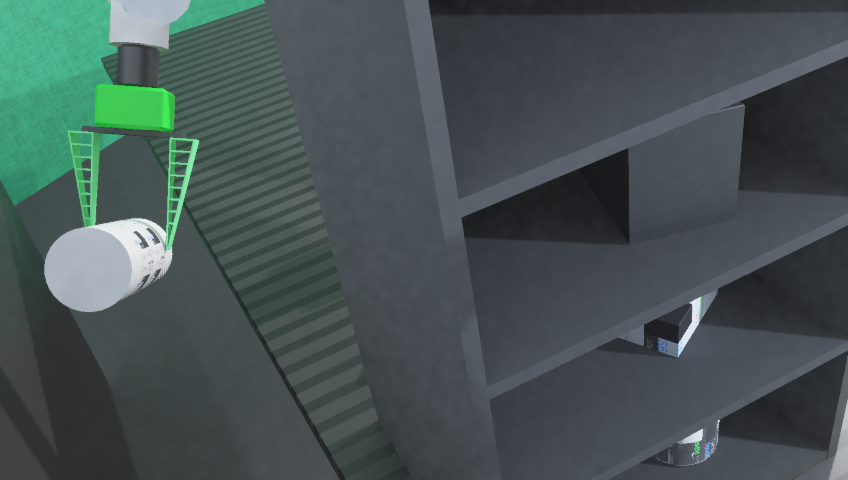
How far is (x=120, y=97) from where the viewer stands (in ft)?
2.892

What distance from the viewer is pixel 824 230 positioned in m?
0.630

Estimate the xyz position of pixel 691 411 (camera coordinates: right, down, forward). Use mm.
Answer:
(215, 138, 694)

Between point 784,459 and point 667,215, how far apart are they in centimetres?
33.4

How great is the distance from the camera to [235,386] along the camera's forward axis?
2269 mm

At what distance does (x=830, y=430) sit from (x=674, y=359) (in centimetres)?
18.8

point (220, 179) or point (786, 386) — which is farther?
point (220, 179)

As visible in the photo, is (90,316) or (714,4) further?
(90,316)

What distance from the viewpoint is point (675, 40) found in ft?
1.876

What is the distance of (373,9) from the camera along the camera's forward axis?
433mm

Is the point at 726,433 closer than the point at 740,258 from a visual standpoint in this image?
No

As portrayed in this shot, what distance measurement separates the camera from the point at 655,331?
738 millimetres

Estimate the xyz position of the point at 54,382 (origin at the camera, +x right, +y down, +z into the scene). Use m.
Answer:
(-0.618, 0.238, 1.443)

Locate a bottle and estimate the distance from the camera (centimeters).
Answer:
[106,263], 77.3 centimeters

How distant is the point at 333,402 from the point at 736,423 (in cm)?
43.0

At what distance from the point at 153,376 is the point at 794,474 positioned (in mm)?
1888

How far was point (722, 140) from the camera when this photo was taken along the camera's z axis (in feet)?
1.978

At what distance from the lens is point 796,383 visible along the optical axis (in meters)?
0.820
